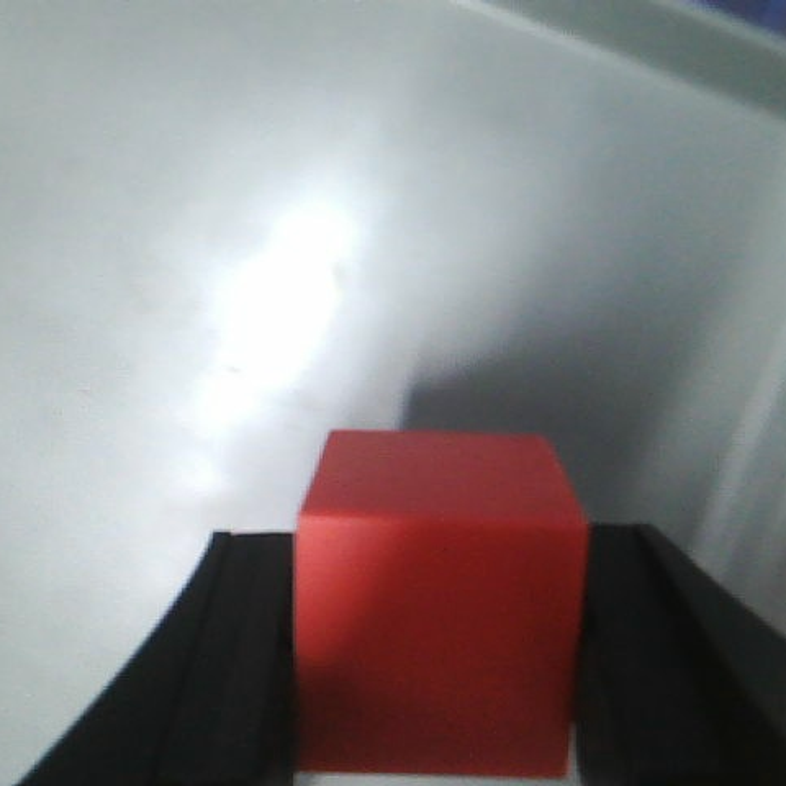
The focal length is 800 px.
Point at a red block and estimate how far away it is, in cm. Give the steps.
Pixel: (442, 541)
Edge pixels: (296, 599), (580, 607)
Size in pixels = sqrt((580 - 296)^2 + (607 - 599)^2) = 284 px
True size: about 3.2 cm
Depth = focal length * true size / size in pixels = 800 * 3.2 / 284 = 9.0 cm
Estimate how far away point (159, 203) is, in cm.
18.5
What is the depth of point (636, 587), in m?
0.100
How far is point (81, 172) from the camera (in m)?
0.185
